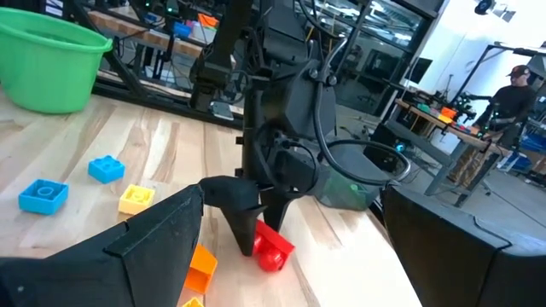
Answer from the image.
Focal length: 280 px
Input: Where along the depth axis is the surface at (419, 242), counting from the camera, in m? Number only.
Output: 0.083
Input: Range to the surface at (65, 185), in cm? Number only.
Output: 31.3
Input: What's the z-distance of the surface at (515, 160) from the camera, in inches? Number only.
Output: 193.7
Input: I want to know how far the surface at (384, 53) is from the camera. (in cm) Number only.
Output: 526.8
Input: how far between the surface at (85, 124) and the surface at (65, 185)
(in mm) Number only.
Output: 209
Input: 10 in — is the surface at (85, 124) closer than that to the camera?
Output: Nope.
